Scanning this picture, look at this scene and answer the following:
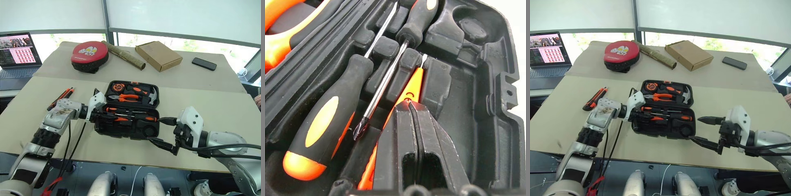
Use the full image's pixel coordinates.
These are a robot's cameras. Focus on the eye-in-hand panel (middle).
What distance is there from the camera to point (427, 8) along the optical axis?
155mm

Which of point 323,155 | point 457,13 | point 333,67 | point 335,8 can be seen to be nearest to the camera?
point 323,155

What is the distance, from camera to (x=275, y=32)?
116 mm

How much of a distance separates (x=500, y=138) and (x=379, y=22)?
136mm

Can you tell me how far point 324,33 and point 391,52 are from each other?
0.05 metres

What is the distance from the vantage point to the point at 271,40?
0.10 m

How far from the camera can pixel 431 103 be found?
4.29 inches

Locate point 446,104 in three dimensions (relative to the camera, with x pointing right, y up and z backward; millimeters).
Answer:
(41, -6, -130)

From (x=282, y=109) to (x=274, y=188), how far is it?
40 millimetres

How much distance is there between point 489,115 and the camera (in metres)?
0.12

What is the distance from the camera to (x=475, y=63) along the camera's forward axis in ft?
0.49

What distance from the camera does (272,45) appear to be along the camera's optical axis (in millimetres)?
101

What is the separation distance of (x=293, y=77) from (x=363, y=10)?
0.08 meters

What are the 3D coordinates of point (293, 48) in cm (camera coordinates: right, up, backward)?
(-6.3, 3.1, -10.0)

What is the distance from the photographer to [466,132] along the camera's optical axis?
4.72 inches

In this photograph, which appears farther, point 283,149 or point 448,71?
point 448,71

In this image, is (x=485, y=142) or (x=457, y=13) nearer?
(x=485, y=142)

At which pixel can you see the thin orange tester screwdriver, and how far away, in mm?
[415, 83], 114 mm
